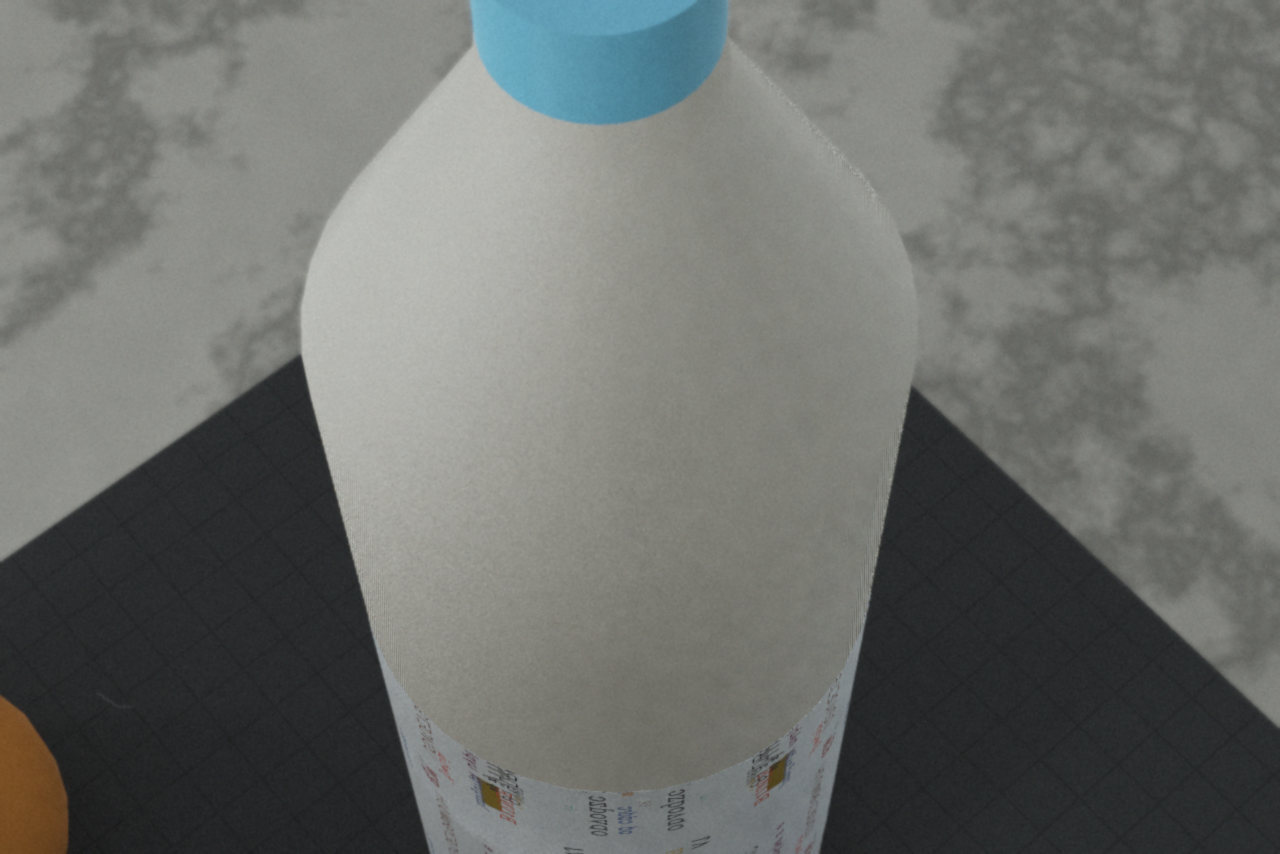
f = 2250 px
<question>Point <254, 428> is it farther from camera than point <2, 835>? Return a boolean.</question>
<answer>True</answer>
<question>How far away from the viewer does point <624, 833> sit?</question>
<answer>~15.1 inches</answer>
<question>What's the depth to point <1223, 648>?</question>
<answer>~54.9 inches</answer>
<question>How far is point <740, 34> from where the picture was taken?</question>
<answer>~64.4 inches</answer>
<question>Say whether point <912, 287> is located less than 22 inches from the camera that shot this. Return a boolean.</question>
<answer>True</answer>
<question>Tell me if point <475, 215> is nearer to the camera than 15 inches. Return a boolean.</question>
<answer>True</answer>
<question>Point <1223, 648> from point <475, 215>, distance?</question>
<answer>~47.0 inches</answer>
